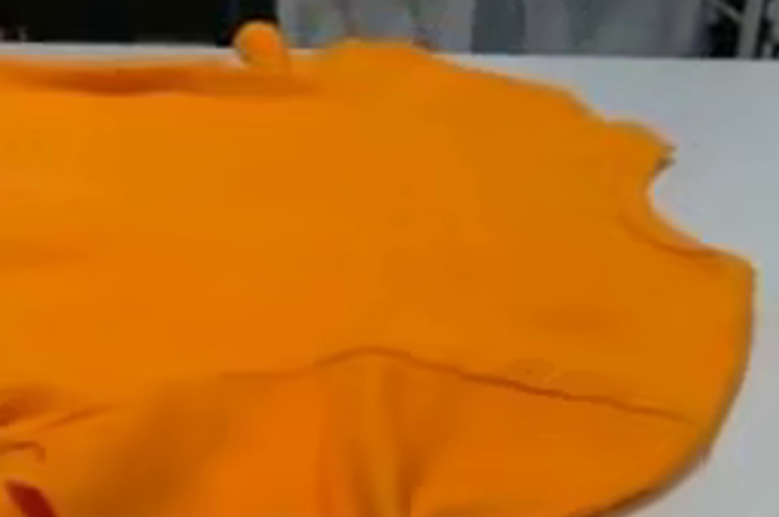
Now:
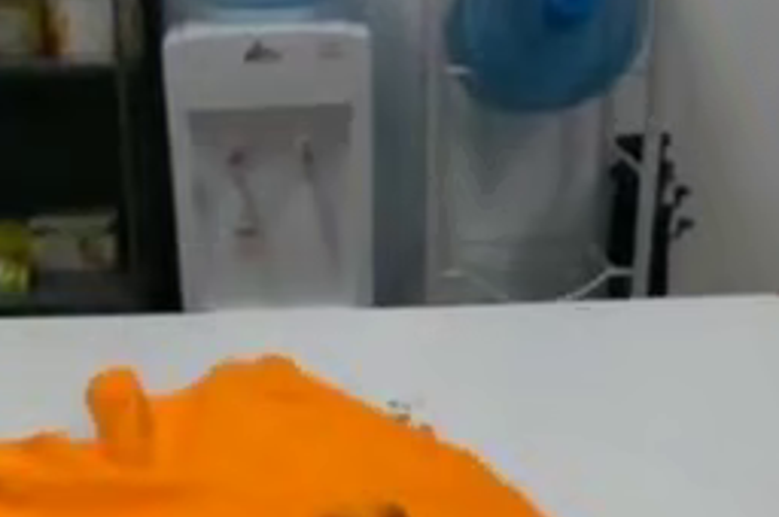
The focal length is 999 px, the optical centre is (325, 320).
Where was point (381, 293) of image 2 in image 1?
hidden
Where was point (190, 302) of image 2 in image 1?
hidden
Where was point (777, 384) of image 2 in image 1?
out of view
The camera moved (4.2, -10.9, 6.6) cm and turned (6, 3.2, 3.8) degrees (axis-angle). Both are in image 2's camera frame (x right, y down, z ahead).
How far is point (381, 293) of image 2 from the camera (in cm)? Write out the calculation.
In image 1: hidden, so can't triangulate
Depth: about 197.1 cm
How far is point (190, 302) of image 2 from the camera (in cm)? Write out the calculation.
In image 1: hidden, so can't triangulate
Depth: about 156.3 cm
